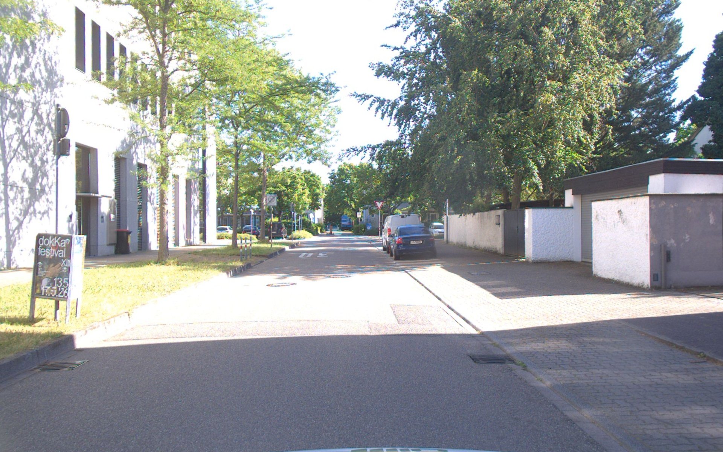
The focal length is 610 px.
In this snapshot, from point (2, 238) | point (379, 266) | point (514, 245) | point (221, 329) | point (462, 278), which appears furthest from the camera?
point (514, 245)

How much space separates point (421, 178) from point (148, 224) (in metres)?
15.2

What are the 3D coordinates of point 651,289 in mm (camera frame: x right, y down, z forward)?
(5946, 1341, 12712)

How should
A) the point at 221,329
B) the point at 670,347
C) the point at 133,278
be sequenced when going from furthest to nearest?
1. the point at 133,278
2. the point at 221,329
3. the point at 670,347

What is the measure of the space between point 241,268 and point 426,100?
840 cm

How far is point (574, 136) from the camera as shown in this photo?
76.2 feet

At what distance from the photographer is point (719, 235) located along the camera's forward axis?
1294 centimetres

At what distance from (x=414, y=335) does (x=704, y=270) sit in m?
7.85

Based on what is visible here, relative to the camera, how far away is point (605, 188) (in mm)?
18889

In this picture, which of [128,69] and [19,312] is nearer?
[19,312]

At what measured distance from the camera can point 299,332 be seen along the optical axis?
28.6 feet

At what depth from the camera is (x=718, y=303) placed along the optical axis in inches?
412

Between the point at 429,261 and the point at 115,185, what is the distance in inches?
559

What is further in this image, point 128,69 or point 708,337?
point 128,69

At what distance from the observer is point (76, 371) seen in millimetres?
6598

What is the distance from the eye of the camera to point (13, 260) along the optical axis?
18626 millimetres

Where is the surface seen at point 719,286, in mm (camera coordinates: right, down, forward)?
(7483, 1289, 12930)

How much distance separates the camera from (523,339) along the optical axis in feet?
26.8

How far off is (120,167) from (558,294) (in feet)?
74.1

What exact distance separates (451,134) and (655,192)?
28.0 ft

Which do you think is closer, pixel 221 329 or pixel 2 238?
pixel 221 329

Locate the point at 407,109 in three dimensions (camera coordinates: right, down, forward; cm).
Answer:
(157, -423, 2402)

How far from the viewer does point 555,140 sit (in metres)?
21.3
